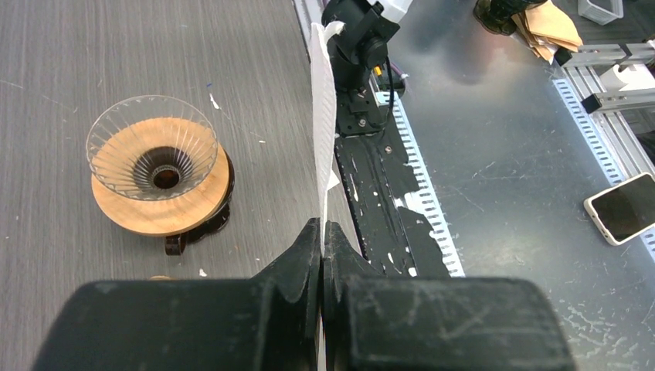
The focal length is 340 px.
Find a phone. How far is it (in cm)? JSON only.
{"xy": [619, 208], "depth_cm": 53.6}
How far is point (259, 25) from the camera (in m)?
0.536
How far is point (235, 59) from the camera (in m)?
0.500
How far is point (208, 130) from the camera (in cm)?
30.2
